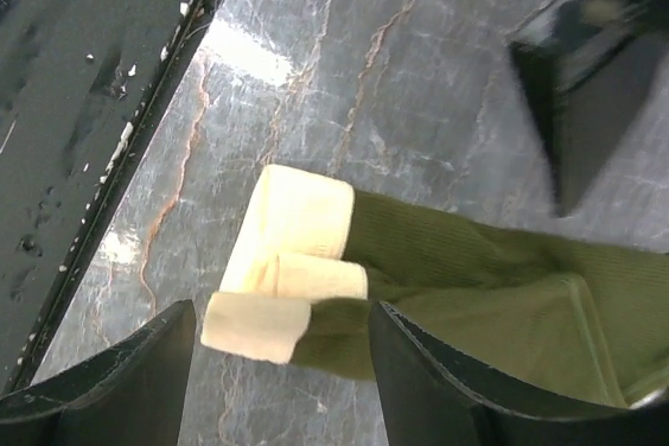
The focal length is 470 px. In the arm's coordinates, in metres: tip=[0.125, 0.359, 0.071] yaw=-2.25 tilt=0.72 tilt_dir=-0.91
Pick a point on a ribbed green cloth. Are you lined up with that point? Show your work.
Ribbed green cloth: pixel (567, 314)
Spot straight below the gripper: (264, 287)
Gap right in the image ≈ 0.142 m
Gap up in the image ≈ -0.022 m
Image right, in the arm's axes = (cos(yaw), sin(yaw)) = (cos(-2.25), sin(-2.25)) = (-0.628, -0.778)
Image up, in the arm's axes = (-sin(yaw), cos(yaw)) = (0.778, -0.628)
Move = gap right * image right + gap up * image up = 0.142 * (-0.628, -0.778) + (-0.022) * (0.778, -0.628) = (-0.106, -0.097) m
Target = tip + move = (0.125, 0.359) + (-0.106, -0.097) = (0.019, 0.262) m
Length of the move = sqrt((-0.106)^2 + (-0.097)^2) = 0.144 m
Lined up (within 0.02 m)? 0.144 >= 0.02, so no
